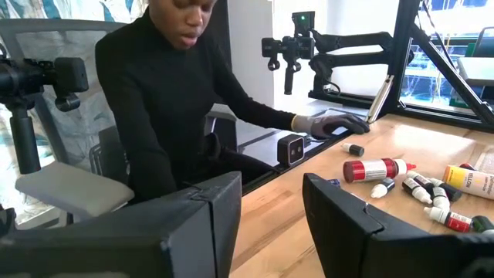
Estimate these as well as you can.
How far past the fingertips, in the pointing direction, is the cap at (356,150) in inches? 14.3
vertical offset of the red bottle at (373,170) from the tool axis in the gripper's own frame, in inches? down: 5.1
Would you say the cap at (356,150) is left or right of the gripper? right
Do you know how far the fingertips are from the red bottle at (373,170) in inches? 13.4
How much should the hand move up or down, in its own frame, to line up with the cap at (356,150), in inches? down: 5.4
